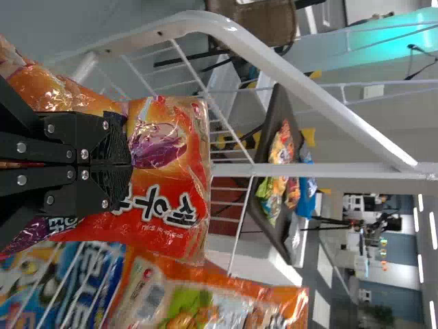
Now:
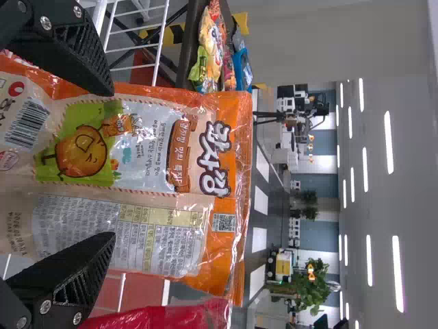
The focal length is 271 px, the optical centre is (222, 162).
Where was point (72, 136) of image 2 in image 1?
[177, 318]
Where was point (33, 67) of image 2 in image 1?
[159, 256]
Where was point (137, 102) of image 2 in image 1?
[222, 296]
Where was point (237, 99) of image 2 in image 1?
[296, 295]
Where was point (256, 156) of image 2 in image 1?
[317, 256]
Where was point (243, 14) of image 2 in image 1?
[310, 129]
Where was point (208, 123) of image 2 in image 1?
[271, 317]
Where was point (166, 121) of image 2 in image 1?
[240, 314]
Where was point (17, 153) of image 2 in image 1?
[141, 324]
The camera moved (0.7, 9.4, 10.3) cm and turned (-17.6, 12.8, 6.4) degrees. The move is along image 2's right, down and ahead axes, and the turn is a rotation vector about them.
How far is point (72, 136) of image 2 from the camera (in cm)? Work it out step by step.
Same point in image 1: (177, 318)
Lens distortion: small
With the camera's turn undone = (177, 318) rotated by (17.6, -12.8, -6.4) degrees = (133, 233)
Shift in y = 233 − 136 = 97 px
Pixels from centre = 233 − 162 = 71 px
Depth = (focal length × move down − pixels from centre × move ahead) ÷ shift = (271 × 9.4 − 71 × 10.3) ÷ 97 = (2547.4 − 731.3) ÷ 97 = 1816.1 ÷ 97 = 18.7 cm
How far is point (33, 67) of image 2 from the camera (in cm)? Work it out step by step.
Same point in image 1: (159, 256)
Lens distortion: small
With the camera's turn undone = (159, 256) rotated by (17.6, -12.8, -6.4) degrees = (103, 182)
Shift in y = 182 − 67 = 115 px
Pixels from centre = 182 − 162 = 20 px
Depth = (focal length × move down − pixels from centre × move ahead) ÷ shift = (271 × 9.4 − 20 × 10.3) ÷ 115 = (2547.4 − 206) ÷ 115 = 2341.4 ÷ 115 = 20.4 cm
